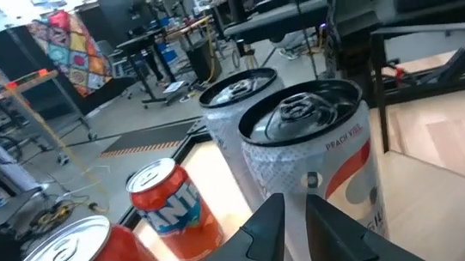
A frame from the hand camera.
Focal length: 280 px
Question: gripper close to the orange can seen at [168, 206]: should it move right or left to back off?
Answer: right

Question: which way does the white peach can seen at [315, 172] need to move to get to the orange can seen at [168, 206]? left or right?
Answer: left

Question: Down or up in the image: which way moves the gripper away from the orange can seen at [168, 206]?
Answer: up

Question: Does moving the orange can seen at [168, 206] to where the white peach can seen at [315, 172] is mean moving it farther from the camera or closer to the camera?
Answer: closer

